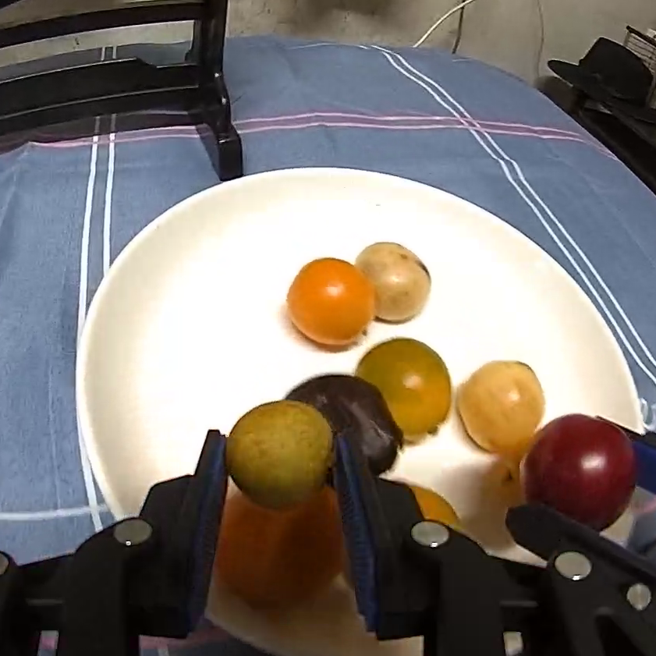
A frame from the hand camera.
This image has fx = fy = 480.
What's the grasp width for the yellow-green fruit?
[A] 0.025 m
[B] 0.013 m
A
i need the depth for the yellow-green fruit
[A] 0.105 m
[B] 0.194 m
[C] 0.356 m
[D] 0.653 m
A
